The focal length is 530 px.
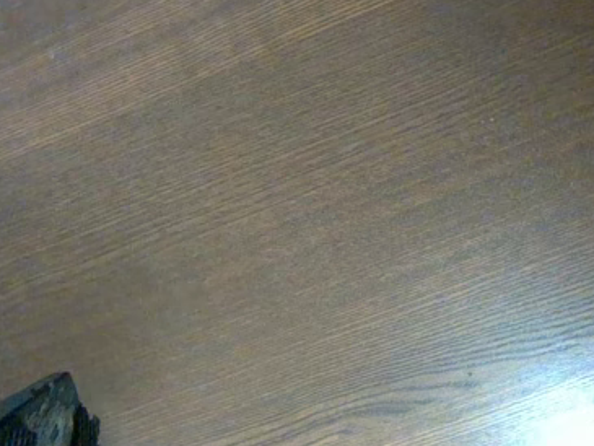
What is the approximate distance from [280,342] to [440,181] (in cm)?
16.1

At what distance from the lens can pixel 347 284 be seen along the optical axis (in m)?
0.375

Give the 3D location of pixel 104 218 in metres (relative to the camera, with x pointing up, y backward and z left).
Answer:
(0.003, -0.393, 0.138)

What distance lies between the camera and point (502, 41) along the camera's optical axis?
36.2 centimetres

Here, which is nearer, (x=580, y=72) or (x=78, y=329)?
(x=580, y=72)

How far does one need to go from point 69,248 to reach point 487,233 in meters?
0.301

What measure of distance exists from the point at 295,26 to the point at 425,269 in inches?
7.75

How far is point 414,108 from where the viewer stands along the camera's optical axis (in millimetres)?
369

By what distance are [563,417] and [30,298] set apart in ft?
1.288

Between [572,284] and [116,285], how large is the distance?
0.325 meters

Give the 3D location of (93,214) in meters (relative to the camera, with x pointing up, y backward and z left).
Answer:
(0.007, -0.394, 0.147)

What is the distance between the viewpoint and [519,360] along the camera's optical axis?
1.192 ft

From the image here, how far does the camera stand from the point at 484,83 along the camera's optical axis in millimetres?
364

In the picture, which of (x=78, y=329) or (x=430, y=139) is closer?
(x=430, y=139)

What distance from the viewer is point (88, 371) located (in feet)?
1.297

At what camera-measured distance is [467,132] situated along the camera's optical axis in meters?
0.365

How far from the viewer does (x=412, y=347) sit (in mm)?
371

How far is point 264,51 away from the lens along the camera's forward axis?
1.245ft

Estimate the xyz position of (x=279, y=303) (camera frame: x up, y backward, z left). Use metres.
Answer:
(-0.057, -0.380, 0.012)

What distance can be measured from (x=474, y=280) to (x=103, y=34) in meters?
0.322
